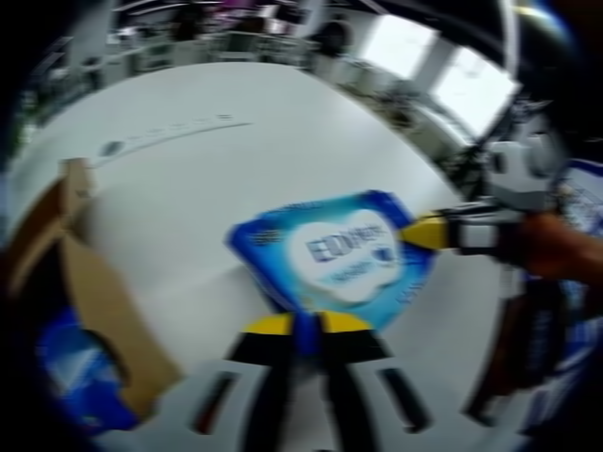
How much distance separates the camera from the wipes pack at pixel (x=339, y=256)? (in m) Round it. 0.14
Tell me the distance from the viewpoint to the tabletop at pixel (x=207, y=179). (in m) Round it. 0.21
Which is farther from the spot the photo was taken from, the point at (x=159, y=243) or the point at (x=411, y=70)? point at (x=411, y=70)
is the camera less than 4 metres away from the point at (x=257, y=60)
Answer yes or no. Yes.
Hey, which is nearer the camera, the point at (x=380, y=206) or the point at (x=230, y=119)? point at (x=380, y=206)
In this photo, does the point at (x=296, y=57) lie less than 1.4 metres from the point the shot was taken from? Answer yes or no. No.
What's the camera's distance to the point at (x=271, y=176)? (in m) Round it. 0.24
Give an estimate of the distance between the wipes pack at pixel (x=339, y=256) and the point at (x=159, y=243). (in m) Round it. 0.16
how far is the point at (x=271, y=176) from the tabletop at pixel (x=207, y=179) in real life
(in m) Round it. 0.08
